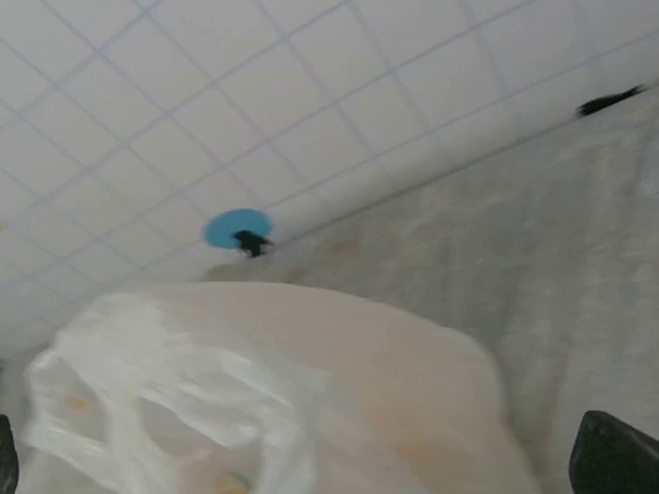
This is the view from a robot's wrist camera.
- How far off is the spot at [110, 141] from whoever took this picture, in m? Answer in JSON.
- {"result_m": 0.561}
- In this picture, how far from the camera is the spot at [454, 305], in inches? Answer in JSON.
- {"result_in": 18.5}
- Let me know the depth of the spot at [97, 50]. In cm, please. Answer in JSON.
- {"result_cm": 48.1}
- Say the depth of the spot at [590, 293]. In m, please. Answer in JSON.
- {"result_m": 0.413}
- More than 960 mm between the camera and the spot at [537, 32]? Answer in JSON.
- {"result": false}
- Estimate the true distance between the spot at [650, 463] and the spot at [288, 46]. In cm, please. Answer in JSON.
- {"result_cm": 45.1}
